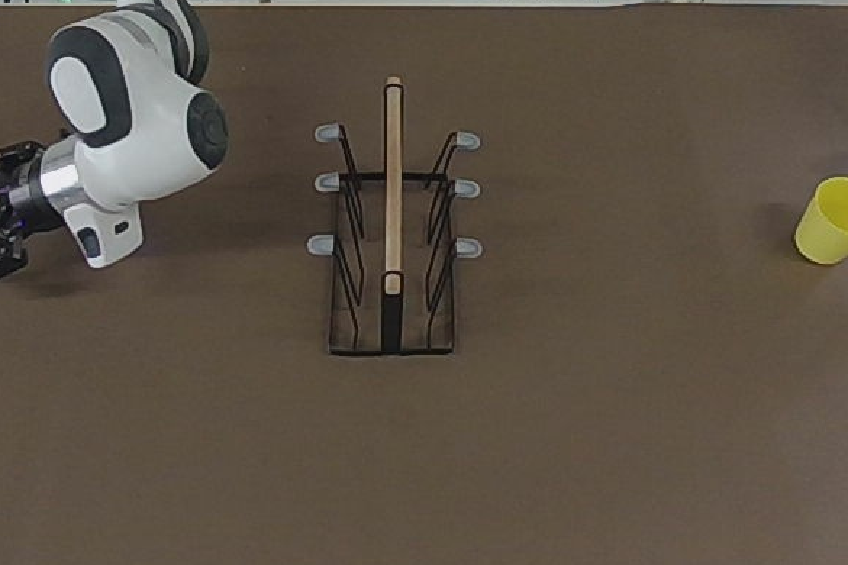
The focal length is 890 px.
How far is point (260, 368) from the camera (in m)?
0.932
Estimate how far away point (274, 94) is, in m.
1.150
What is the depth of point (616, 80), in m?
1.176
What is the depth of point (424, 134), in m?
1.118
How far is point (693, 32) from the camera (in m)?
1.222
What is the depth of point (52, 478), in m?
0.862
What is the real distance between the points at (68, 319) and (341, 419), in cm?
31.7
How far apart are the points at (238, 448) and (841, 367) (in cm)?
63.6
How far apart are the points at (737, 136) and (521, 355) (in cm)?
41.9
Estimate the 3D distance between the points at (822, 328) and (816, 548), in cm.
23.7
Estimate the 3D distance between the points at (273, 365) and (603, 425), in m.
0.346
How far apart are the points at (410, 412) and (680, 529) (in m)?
0.279
